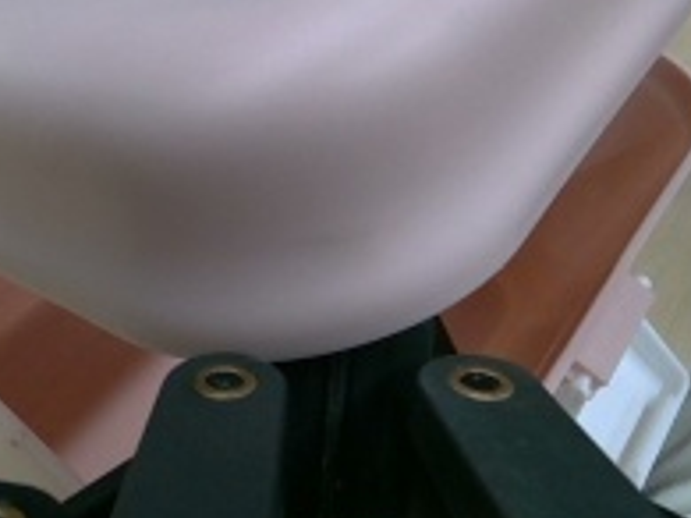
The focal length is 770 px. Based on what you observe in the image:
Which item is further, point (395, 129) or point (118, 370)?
point (118, 370)

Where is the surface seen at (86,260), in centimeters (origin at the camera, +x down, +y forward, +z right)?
(0.0, 8.8, -3.1)

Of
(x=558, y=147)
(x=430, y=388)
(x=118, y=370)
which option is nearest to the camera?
(x=430, y=388)

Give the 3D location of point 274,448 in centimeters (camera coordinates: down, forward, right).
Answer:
(1.6, 6.4, -0.6)

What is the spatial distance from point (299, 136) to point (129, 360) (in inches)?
8.78

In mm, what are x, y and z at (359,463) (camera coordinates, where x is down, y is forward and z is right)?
(22, 87, 1)

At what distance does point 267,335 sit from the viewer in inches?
3.36

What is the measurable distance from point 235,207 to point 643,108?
0.208m

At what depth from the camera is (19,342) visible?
0.272 metres

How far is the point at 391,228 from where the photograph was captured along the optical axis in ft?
0.278

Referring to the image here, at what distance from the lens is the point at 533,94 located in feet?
0.318

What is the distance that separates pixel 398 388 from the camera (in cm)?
8.8

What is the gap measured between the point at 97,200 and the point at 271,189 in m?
0.020

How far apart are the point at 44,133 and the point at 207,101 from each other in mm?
21

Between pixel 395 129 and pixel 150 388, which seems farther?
pixel 150 388

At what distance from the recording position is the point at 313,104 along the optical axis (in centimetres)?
7.7

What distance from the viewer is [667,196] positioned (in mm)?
218

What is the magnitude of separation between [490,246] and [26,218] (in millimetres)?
56

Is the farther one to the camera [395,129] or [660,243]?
[660,243]

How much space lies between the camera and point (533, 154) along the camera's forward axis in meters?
0.098

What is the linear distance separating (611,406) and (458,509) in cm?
14.8

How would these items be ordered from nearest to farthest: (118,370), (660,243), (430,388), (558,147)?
(430,388) < (558,147) < (118,370) < (660,243)

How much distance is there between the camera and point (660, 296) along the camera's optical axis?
375 mm
